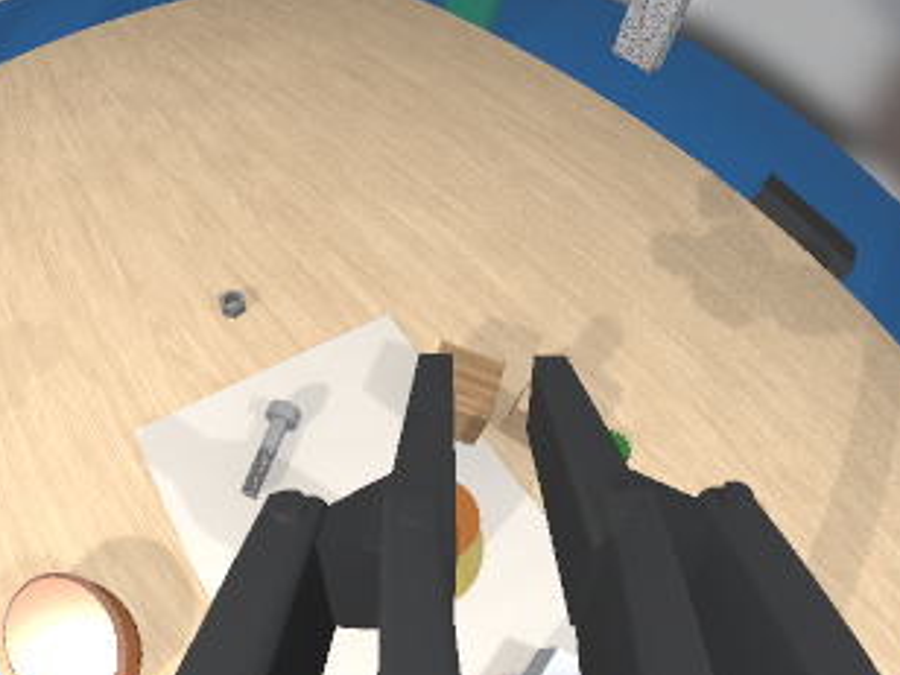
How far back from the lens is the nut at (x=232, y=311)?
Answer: 36.9 centimeters
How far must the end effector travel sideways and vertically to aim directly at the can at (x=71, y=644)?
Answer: left 20.9 centimeters; down 18.2 centimeters
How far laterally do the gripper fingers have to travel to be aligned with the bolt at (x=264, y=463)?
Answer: left 12.0 centimeters
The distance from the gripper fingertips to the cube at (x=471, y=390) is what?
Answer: 22.1 centimeters
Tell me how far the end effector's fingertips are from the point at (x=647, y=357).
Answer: 37.3 centimeters
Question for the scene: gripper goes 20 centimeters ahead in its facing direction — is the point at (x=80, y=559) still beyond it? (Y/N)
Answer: N
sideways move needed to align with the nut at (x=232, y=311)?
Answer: left 17.1 centimeters
